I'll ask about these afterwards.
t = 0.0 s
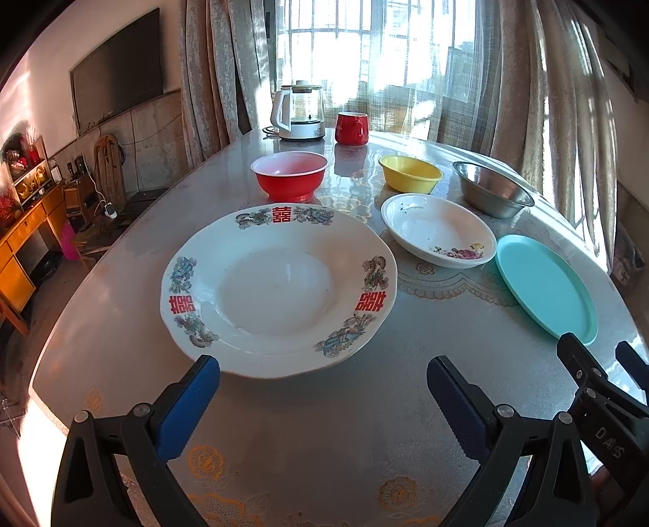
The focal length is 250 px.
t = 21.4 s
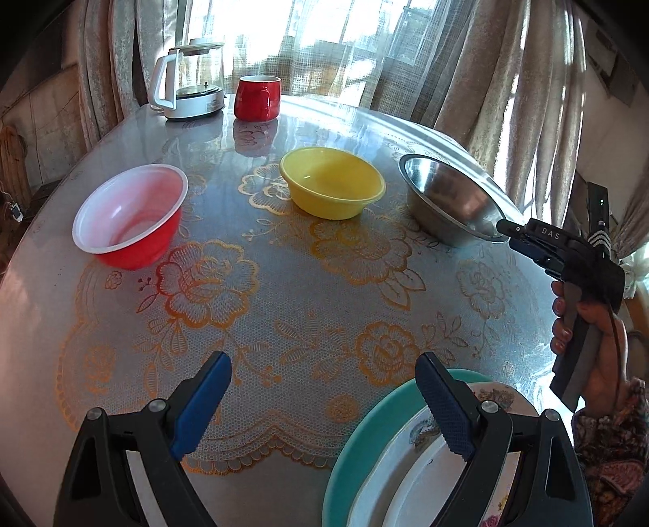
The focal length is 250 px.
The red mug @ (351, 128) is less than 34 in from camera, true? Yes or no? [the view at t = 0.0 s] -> Yes.
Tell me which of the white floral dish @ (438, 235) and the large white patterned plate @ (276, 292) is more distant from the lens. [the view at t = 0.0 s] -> Probably the white floral dish.
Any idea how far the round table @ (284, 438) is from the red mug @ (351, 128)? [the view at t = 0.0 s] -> I get 25.2 in.
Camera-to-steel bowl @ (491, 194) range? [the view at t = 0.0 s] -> Estimated at 12.4 in.
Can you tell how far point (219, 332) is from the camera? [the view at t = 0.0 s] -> Its depth is about 6.7 in.
